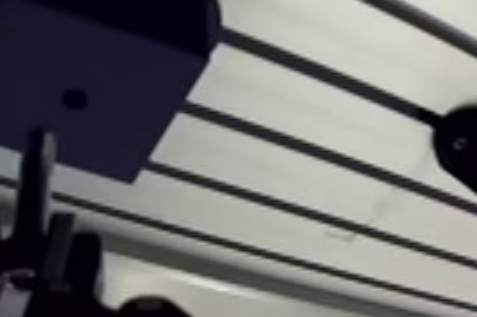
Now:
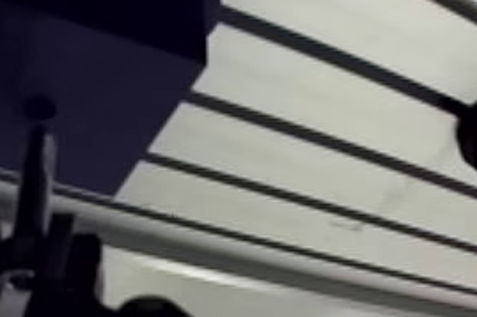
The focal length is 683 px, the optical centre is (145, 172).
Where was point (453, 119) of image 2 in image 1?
[429, 129]
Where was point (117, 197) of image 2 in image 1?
[130, 208]
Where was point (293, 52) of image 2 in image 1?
[285, 68]
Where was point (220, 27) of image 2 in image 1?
[221, 46]
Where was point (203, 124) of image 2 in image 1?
[203, 136]
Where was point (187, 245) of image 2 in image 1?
[195, 257]
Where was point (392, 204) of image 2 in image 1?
[380, 214]
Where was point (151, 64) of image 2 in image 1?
[166, 60]
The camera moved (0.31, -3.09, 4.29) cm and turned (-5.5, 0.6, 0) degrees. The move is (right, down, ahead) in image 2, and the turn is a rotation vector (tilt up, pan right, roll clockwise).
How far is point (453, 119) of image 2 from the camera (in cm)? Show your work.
Match in image 1: (429, 129)
Lens distortion: too large to triangulate
Estimated depth ≈ 30.1 cm
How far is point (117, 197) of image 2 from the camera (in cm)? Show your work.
Match in image 1: (130, 208)
Lens distortion: small
Without the rotation = (130, 208) rotated by (5.5, -0.6, 0) degrees = (123, 142)
Shift in y = 142 - 197 = -55 px
Pixels from centre = 142 - 172 = -30 px
Depth = (focal length * move down - pixels from centre * move ahead) / shift = (683 * (-3.09) - (-30) * 4.29) / (-55) = (-2110.47 - (-128.7)) / (-55) = -1981.77 / (-55) = 36.0 cm
